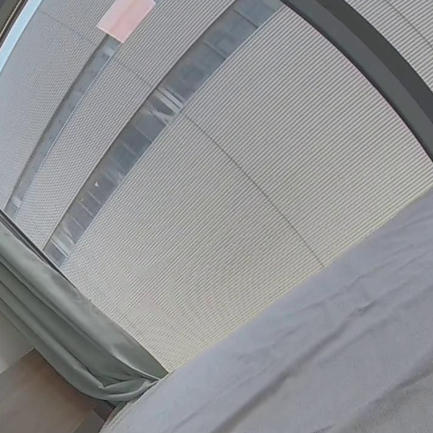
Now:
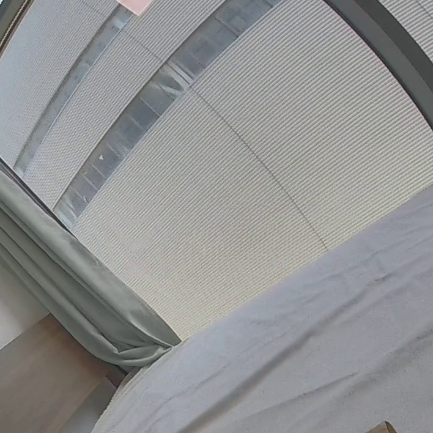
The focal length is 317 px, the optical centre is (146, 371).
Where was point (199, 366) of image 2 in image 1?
[180, 404]
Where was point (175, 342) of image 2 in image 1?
[162, 374]
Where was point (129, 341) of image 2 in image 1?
[114, 375]
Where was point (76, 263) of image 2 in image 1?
[58, 298]
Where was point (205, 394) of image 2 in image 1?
out of view
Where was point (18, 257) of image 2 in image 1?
[1, 292]
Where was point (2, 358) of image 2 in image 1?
out of view
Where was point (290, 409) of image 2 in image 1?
out of view
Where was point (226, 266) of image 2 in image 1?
[210, 295]
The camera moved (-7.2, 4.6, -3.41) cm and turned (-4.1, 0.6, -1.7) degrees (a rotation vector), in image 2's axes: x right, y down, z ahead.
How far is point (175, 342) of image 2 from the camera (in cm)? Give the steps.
Same point in image 1: (162, 374)
Lens distortion: small
With the camera's turn undone = (162, 374) rotated by (4.1, -0.6, 1.7) degrees = (159, 352)
Shift in x = 159 - 175 = -16 px
Pixels from centre = 159 - 146 = 13 px
Depth = (focal length × move right - pixels from centre × move ahead) / shift = (317 × (-7.2) - 13 × (-3.41)) / (-16) = (-2282.4 - (-44.33)) / (-16) = -2238.07 / (-16) = 139.9 cm
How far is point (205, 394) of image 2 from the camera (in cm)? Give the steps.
Same point in image 1: out of view, so can't triangulate
Estimated depth ≈ 72.2 cm
